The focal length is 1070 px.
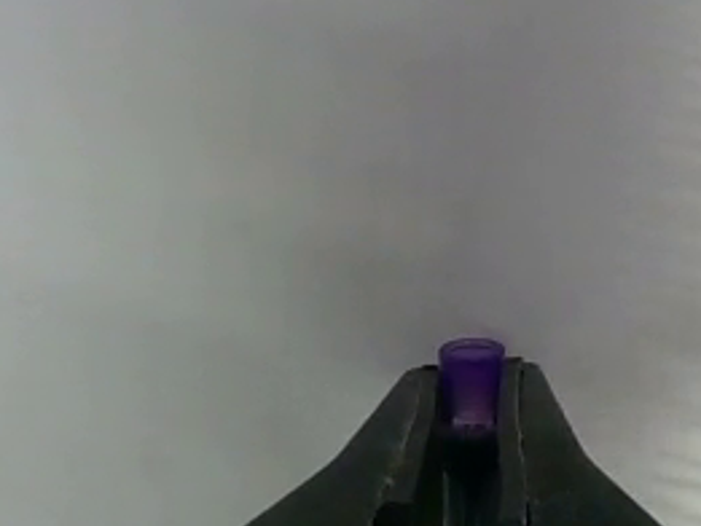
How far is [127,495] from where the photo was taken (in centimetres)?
18.4

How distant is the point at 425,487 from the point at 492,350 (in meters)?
0.04

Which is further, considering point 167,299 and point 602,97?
point 167,299

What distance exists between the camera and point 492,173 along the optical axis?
5.91 inches

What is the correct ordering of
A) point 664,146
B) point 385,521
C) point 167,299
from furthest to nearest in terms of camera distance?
point 167,299, point 664,146, point 385,521

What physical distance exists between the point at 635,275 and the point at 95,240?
0.271 feet

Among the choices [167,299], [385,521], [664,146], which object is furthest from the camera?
[167,299]

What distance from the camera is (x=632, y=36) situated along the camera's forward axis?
139 mm

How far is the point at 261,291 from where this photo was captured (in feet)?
0.54

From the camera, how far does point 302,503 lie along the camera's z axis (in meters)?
0.10

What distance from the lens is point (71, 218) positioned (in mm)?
171

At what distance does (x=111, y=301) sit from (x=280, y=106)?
0.04 metres

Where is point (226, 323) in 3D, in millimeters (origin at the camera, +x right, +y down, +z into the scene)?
(-18, 9, 169)

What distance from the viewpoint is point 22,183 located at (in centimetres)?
17.1

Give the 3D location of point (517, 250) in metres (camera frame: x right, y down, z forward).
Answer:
(0.024, -0.002, 0.153)

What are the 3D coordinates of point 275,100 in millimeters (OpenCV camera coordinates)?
(-10, -23, 156)

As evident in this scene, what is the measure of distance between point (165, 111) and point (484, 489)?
7.2 cm

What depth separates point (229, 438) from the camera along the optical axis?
176 millimetres

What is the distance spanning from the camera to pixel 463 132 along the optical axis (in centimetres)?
15.0

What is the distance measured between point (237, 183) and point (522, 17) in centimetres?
4.9

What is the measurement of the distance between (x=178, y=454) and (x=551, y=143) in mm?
80

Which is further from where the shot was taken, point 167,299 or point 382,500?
point 167,299

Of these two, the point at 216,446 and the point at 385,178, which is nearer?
the point at 385,178
